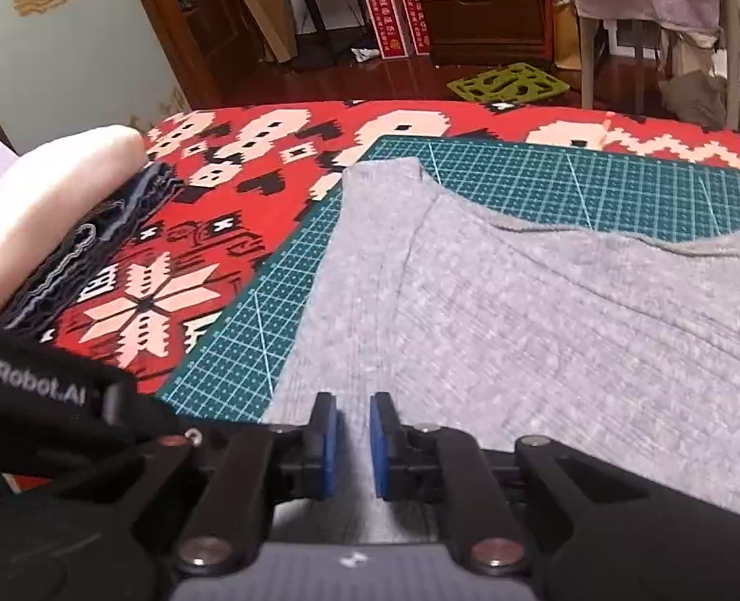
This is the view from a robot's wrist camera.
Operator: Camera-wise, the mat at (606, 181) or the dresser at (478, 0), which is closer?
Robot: the mat
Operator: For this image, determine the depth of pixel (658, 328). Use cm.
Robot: around 15.7 cm
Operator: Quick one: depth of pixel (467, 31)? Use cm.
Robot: around 162.6 cm
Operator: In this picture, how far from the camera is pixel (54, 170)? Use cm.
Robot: around 30.0 cm
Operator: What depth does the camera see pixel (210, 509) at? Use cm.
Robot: around 6.3 cm
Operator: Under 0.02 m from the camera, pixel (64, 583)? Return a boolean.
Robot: false
